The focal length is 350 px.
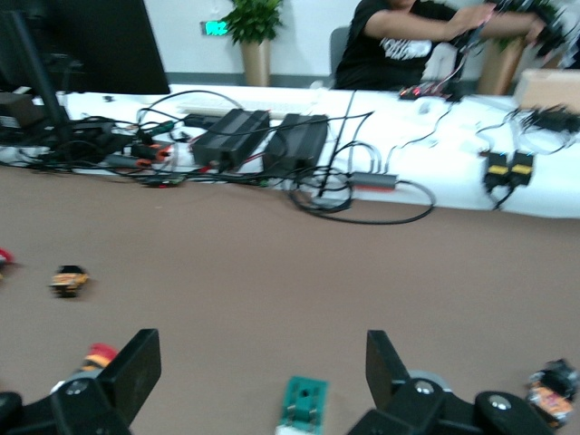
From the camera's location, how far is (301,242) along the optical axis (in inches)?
24.40

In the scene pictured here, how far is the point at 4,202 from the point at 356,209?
759 mm

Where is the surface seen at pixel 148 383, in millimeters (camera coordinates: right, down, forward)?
(-57, 65, 139)

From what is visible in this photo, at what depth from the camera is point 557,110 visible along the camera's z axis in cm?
94.8

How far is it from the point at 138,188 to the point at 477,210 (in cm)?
70.9

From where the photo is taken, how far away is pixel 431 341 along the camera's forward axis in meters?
0.456

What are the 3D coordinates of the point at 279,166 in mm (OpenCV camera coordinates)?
(-28, -122, 775)

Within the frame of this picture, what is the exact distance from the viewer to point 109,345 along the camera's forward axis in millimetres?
471

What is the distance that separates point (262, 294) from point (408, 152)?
0.561 m

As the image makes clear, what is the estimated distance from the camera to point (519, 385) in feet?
1.332

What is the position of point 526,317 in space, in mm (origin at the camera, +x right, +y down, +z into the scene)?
(322, 132, 478)

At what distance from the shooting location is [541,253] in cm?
57.2

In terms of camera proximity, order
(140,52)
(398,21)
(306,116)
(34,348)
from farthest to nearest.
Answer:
(398,21), (306,116), (140,52), (34,348)

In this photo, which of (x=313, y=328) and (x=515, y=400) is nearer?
(x=515, y=400)

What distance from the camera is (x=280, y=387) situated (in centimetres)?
41.6

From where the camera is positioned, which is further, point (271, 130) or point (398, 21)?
point (398, 21)

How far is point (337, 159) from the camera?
0.851 m

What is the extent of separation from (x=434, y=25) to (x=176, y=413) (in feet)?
4.550

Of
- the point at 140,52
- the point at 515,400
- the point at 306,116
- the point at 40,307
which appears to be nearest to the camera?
the point at 515,400

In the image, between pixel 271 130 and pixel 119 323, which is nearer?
pixel 119 323

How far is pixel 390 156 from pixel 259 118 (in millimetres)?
355

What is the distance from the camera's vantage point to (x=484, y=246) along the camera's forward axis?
59.2 centimetres

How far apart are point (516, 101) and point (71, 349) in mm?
1311
